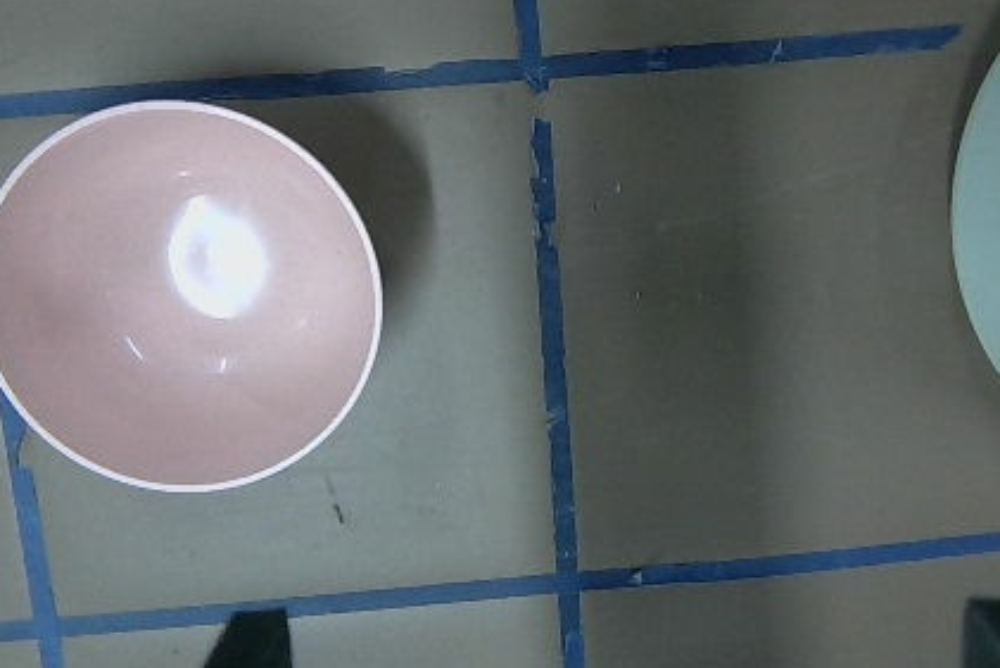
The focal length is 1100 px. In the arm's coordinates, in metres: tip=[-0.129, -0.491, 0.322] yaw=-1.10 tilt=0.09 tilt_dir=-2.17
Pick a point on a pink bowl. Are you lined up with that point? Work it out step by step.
Pink bowl: pixel (176, 272)
Going straight down, the gripper lands at: (529, 232)
Gap right in the image ≈ -0.149 m
Gap up in the image ≈ -0.013 m
Image right, in the arm's axes = (cos(yaw), sin(yaw)) = (cos(-1.10), sin(-1.10)) = (0.454, -0.891)
Image up, in the arm's axes = (-sin(yaw), cos(yaw)) = (0.891, 0.454)
Move = gap right × image right + gap up × image up = -0.149 × (0.454, -0.891) + (-0.013) × (0.891, 0.454) = (-0.079, 0.127) m
Target = tip + move = (-0.129, -0.491) + (-0.079, 0.127) = (-0.208, -0.364) m
Length of the move = √((-0.079)² + 0.127²) = 0.150 m
Lined up (within 0.02 m)? 0.150 ≥ 0.02, so no
